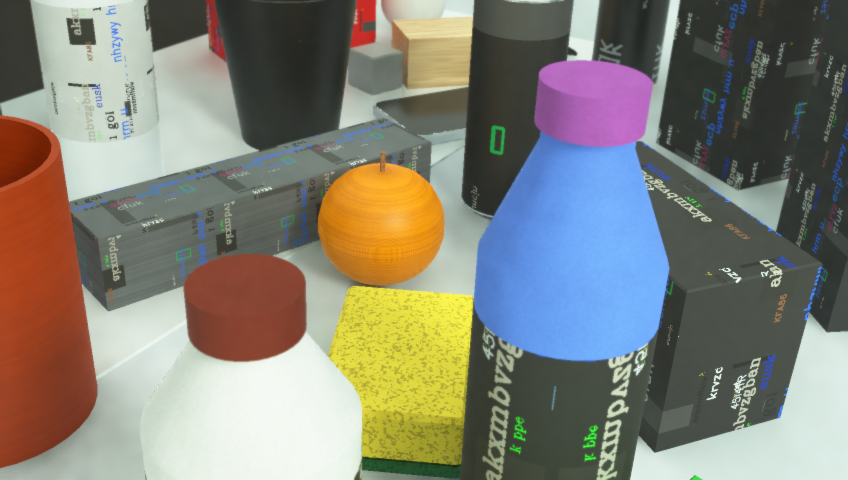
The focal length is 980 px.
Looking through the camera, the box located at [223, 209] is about 48.5 cm away.
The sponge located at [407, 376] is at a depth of 38.7 cm.
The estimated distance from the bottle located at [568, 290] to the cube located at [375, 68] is 48.4 cm.
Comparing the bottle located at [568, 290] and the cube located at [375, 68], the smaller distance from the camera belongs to the bottle.
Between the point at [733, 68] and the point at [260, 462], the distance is 45.3 cm.
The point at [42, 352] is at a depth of 36.4 cm.
